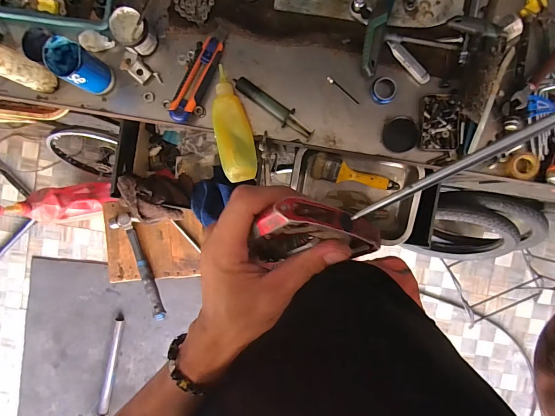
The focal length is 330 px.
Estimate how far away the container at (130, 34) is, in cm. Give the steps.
Edge pixels: (114, 10), (150, 55)
Actual size ≈ 8.9 cm
Size in the image = √((150 − 114)² + (55 − 10)²) = 58 px
Depth = focal length × actual size ÷ size in the image = 330 × 8.9 ÷ 58 = 50.6 cm
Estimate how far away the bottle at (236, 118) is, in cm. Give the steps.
Edge pixels: (220, 65), (244, 182)
Actual size ≈ 19.1 cm
Size in the image = √((244 − 220)² + (182 − 65)²) = 119 px
Depth = focal length × actual size ÷ size in the image = 330 × 19.1 ÷ 119 = 53.0 cm
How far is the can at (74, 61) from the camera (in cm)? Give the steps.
Edge pixels: (45, 42), (111, 91)
Actual size ≈ 12.4 cm
Size in the image = √((111 − 45)² + (91 − 42)²) = 82 px
Depth = focal length × actual size ÷ size in the image = 330 × 12.4 ÷ 82 = 49.9 cm
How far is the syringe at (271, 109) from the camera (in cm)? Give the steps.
Edge pixels: (238, 78), (310, 137)
Actual size ≈ 14.9 cm
Size in the image = √((310 − 238)² + (137 − 78)²) = 93 px
Depth = focal length × actual size ÷ size in the image = 330 × 14.9 ÷ 93 = 52.9 cm
